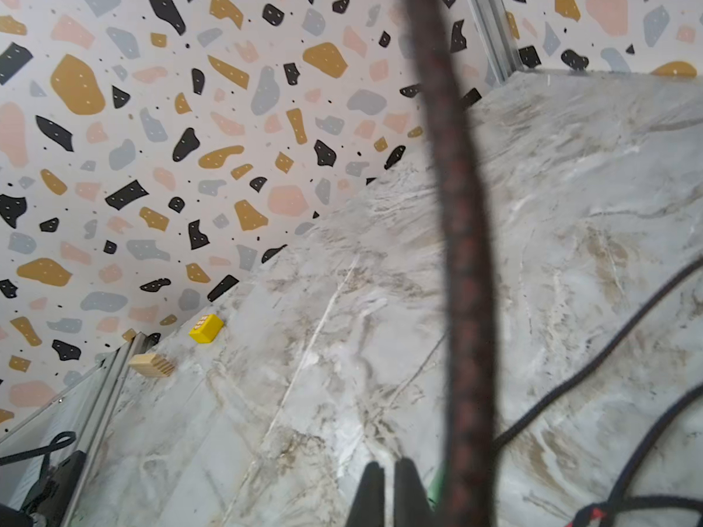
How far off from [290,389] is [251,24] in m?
0.458

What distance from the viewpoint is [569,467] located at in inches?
7.41

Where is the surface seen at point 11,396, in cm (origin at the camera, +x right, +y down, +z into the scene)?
(-53.1, 19.5, 68.0)

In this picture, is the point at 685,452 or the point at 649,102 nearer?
the point at 685,452

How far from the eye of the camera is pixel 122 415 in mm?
510

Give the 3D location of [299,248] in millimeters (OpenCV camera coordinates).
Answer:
(-70, -21, 564)

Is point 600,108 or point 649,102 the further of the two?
point 600,108

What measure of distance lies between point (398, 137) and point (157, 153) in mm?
358

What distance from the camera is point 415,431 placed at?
0.832ft

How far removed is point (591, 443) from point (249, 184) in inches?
21.85

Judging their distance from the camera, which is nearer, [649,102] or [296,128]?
[649,102]

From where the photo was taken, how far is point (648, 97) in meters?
0.351

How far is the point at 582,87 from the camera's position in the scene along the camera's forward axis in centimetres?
43.0

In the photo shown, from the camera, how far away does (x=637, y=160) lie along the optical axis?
30.2 centimetres

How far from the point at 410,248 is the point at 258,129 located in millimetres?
326

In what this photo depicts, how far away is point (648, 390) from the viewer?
189mm

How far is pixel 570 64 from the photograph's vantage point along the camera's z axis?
1.664ft

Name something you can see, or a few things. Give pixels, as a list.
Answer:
- black cable (455,274)
